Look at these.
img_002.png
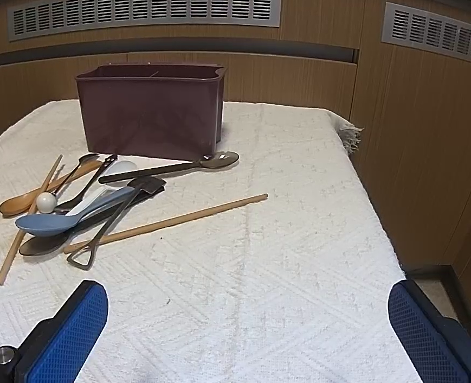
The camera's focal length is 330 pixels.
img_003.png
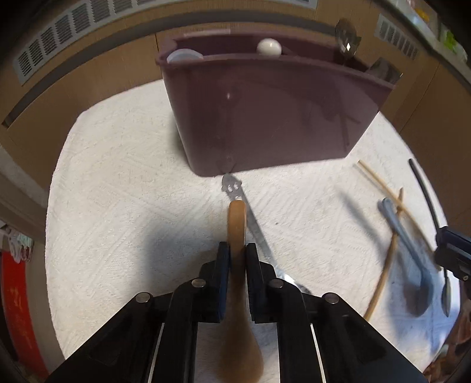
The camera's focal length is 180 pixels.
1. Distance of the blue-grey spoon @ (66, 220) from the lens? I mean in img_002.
around 0.279 m
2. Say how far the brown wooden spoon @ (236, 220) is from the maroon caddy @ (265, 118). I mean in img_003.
around 0.074 m
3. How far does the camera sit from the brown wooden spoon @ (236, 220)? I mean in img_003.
around 0.132 m
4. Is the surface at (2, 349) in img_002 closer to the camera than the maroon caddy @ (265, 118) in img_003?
yes
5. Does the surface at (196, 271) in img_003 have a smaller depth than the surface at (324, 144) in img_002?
yes
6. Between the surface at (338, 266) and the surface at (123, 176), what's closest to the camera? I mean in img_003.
the surface at (338, 266)
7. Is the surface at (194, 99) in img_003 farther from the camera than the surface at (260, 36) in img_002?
no
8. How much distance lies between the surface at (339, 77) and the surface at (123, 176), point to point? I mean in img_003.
around 0.198 m
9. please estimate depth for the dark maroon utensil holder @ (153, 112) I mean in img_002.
around 0.377 m
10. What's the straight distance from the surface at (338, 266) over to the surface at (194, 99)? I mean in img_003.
around 0.155 m
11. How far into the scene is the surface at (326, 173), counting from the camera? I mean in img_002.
around 0.390 m
